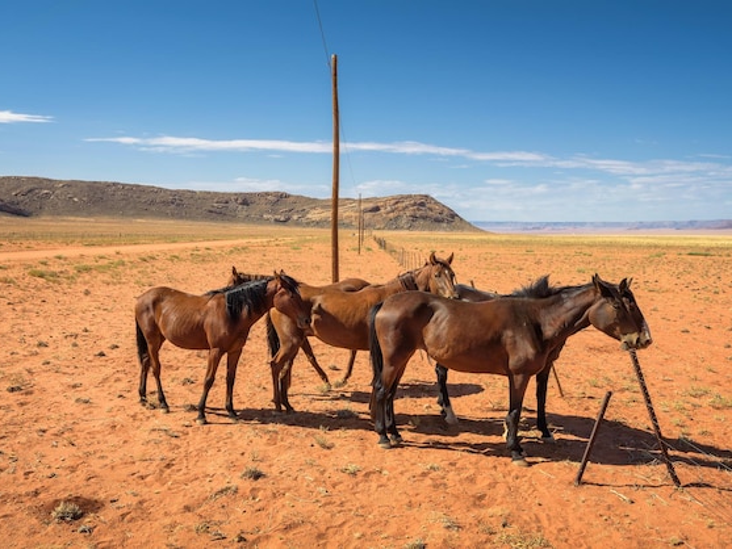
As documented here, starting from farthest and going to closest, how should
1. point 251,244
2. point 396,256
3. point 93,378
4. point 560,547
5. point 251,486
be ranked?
point 251,244 > point 396,256 > point 93,378 > point 251,486 > point 560,547

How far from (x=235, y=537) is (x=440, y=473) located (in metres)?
2.67

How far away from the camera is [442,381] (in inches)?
325

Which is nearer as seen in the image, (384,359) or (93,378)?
(384,359)

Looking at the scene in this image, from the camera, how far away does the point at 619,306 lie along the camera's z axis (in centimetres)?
632

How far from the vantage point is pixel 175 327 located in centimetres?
806

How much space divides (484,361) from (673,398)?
5.31 metres

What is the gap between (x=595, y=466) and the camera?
21.6 feet

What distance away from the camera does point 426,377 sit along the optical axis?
11111 mm

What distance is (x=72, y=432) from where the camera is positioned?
7.21m

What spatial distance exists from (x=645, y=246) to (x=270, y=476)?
8577 cm

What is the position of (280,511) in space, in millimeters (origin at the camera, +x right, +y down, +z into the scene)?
(-928, 2573, 5366)

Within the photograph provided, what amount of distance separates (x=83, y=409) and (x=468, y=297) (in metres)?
6.95

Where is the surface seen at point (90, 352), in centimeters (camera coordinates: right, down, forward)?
(-672, 191, 1195)

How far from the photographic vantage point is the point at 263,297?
7890 millimetres

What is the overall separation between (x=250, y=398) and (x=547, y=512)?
219 inches

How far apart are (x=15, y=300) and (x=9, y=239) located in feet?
156

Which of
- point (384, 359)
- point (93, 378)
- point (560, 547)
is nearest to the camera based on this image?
point (560, 547)

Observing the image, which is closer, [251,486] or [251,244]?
[251,486]

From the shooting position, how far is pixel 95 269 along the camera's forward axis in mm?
27579

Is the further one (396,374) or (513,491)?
(396,374)

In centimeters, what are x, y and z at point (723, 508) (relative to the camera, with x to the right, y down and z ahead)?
(397, 261, 562)

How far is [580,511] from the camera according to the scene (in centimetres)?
551
